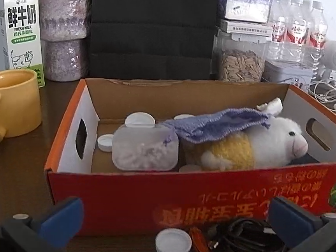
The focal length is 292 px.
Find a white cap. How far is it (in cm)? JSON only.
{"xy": [174, 243], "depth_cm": 22.4}
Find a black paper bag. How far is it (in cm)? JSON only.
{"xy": [155, 7], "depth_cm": 54.3}
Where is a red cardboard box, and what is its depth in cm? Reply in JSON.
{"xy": [116, 199], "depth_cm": 21.2}
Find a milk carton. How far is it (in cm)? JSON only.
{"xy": [21, 50], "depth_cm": 49.3}
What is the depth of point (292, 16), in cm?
64.4
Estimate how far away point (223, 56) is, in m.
0.593
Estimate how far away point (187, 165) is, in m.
0.287
